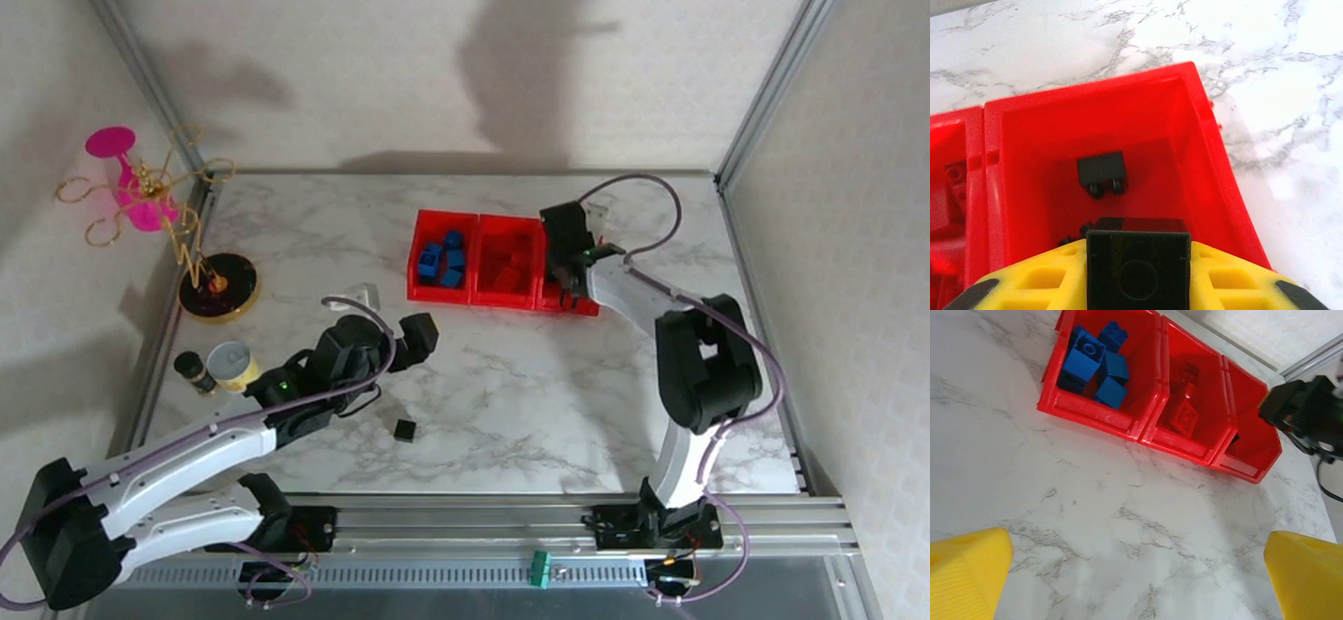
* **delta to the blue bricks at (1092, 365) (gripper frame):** Left: 2.0 inches, up: 1.3 inches and forward: 8.5 inches.
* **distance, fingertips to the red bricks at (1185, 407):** 11.3 inches.
